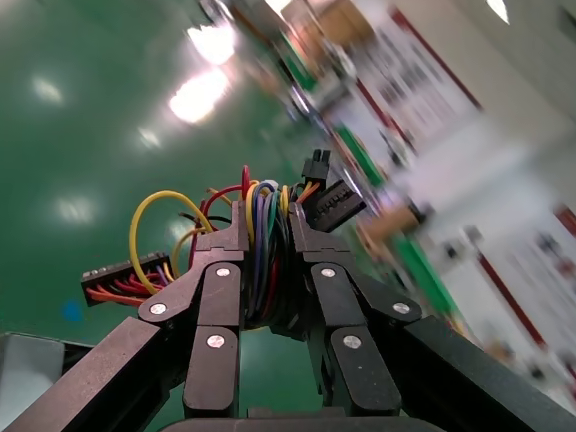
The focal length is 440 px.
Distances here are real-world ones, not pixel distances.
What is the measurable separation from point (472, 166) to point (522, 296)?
6.141ft

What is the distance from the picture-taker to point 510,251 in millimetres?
6221

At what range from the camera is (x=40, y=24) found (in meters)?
2.487

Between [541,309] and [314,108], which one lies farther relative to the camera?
[314,108]

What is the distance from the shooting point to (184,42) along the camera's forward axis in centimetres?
441.4

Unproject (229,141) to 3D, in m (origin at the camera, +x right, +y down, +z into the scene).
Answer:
(-0.538, -0.677, 3.929)

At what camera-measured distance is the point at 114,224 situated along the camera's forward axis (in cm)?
209.7

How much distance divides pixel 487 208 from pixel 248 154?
12.726 ft

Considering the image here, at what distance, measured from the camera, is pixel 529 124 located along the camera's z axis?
6333 mm

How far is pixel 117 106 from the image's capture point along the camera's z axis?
270.7 cm

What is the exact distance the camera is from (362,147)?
7013 millimetres

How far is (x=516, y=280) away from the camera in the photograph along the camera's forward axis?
6.152 metres

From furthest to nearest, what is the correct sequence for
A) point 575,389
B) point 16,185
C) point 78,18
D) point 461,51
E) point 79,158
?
point 461,51 → point 575,389 → point 78,18 → point 79,158 → point 16,185

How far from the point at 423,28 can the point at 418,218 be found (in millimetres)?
2923

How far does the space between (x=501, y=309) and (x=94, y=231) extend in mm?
5733

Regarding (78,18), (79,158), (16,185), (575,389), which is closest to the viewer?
(16,185)

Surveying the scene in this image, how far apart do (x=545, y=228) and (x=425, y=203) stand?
4.964 ft

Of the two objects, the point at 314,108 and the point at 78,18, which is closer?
the point at 78,18

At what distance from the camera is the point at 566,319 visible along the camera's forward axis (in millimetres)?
5907

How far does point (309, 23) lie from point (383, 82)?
4.906ft

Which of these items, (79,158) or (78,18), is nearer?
(79,158)

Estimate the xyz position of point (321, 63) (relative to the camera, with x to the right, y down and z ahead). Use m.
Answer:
(0.513, -2.420, 6.997)

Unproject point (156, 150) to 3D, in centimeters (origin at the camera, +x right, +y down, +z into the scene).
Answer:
(-87.3, -43.4, 281.0)
